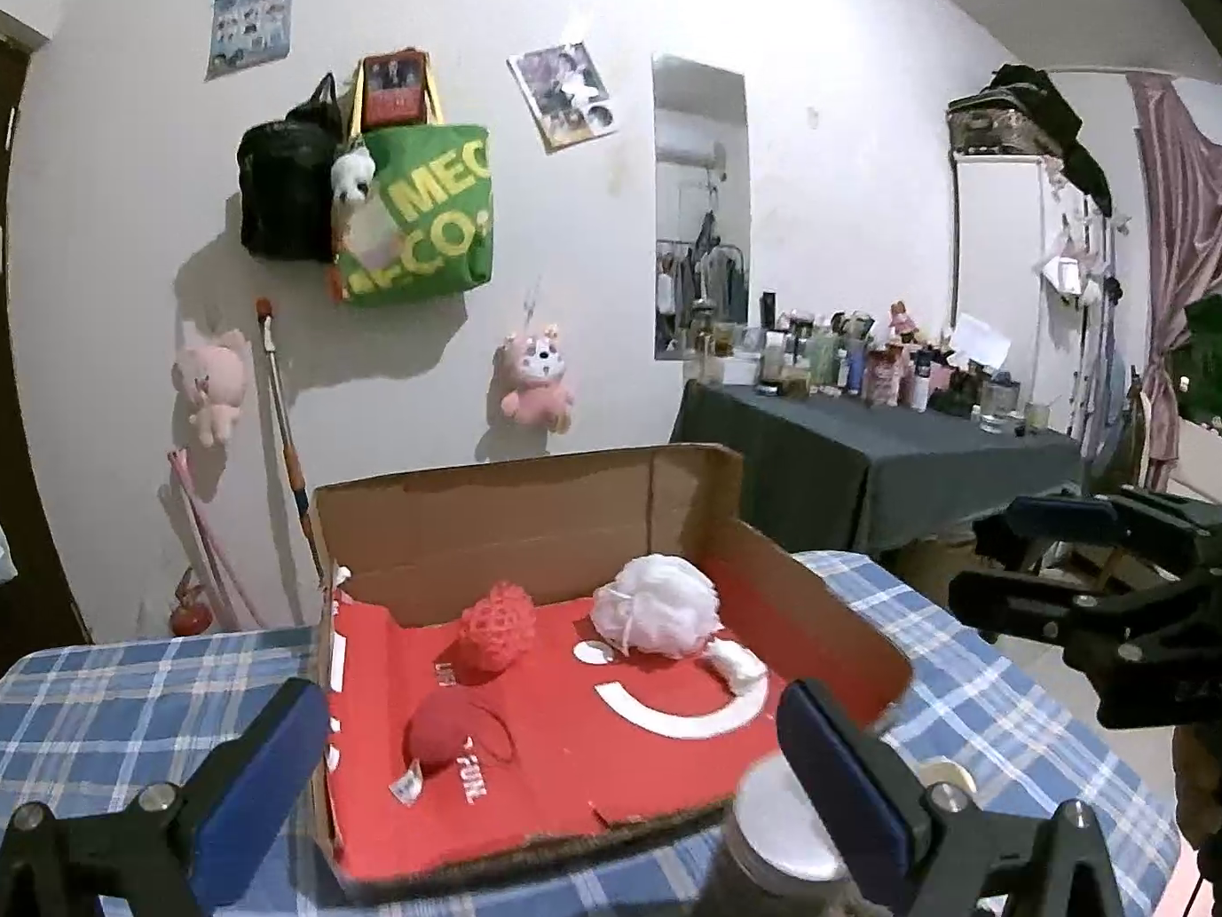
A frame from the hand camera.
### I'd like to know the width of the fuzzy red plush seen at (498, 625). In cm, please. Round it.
7 centimeters

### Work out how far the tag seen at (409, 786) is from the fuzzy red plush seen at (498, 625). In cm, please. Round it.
13 centimeters

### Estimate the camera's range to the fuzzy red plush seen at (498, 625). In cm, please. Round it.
38 centimeters

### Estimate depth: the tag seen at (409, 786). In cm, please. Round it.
29 centimeters

